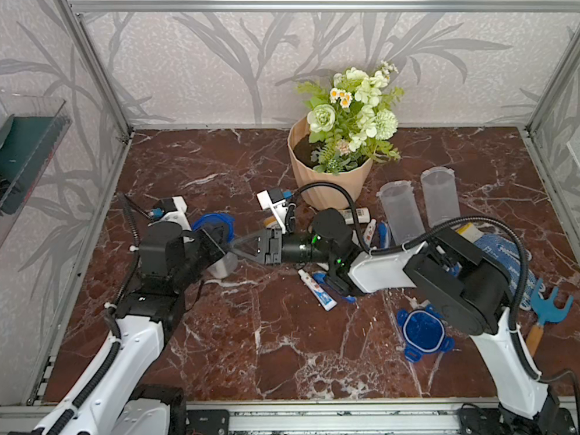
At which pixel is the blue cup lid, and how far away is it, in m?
(424, 330), 0.865 m
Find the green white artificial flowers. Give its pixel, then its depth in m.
(350, 123), 0.859 m
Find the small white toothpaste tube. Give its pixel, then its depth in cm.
(329, 304), 90.0 cm
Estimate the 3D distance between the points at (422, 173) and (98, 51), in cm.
85.3
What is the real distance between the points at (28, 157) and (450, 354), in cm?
83.2
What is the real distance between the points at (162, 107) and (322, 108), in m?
0.564
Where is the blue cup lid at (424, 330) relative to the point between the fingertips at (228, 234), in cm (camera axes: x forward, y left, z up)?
1.4, -39.1, -19.5
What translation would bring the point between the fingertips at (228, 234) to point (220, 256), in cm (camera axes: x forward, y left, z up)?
-10.8, -0.6, -2.0
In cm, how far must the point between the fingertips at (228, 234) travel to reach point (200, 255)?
12.1
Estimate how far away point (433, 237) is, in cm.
59.8
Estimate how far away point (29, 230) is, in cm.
87.3
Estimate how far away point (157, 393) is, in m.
0.667
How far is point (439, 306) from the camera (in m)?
0.568
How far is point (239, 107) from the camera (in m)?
1.226
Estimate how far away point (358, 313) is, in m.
0.891
